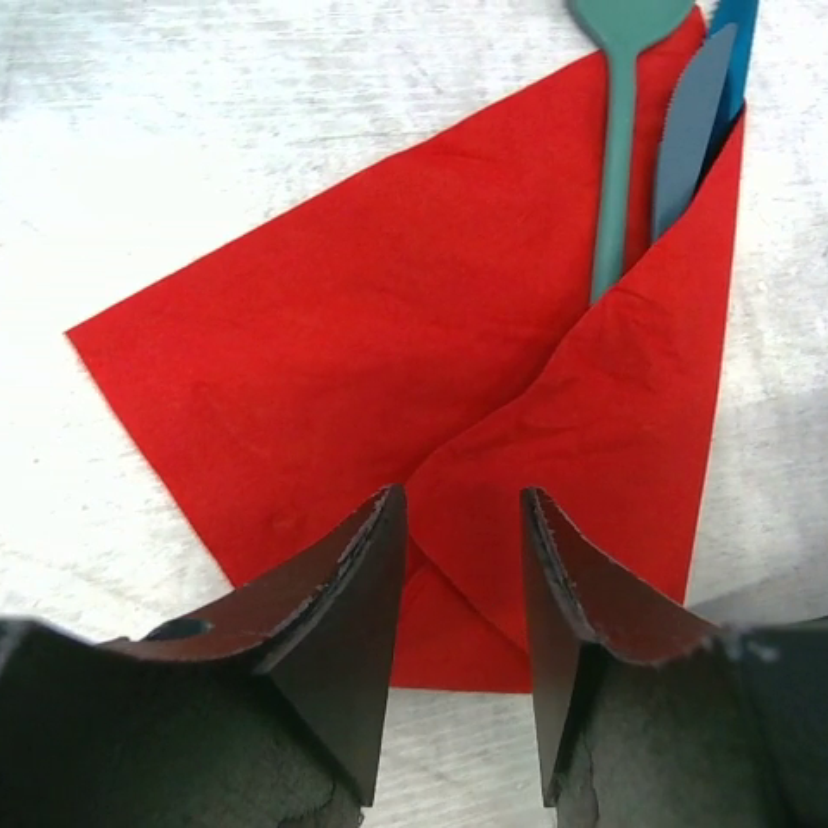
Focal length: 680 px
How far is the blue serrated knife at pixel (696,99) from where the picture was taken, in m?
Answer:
0.191 meters.
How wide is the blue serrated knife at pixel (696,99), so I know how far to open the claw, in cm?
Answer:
1.4 centimeters.
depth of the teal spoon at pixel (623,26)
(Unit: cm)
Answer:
19.2 centimeters.
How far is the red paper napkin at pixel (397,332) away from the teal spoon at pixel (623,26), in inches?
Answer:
4.3 inches.
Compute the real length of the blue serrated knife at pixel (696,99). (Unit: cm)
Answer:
5.5 centimeters.
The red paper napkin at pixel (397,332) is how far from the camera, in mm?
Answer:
188 millimeters.
